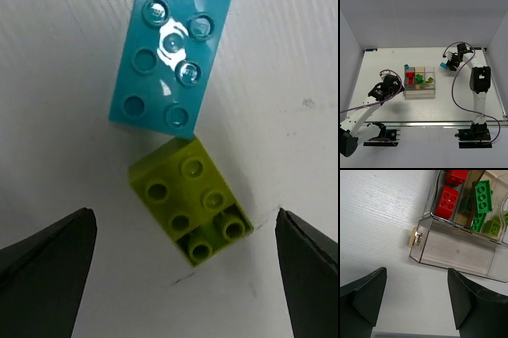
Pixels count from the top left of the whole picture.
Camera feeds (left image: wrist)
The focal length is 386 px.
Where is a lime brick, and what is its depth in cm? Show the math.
Pixel: (191, 197)
Endpoints: (156, 149), (220, 251)
Size in the image = √((220 - 156)² + (251 - 149)²) = 120 px
True size ≈ 5.0 cm
Distance from the camera = focal length × true size / size in the image = 386 × 5.0 / 120 = 16.1 cm
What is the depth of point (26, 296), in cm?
9.0
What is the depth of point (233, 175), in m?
0.17
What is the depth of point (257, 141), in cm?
17.0
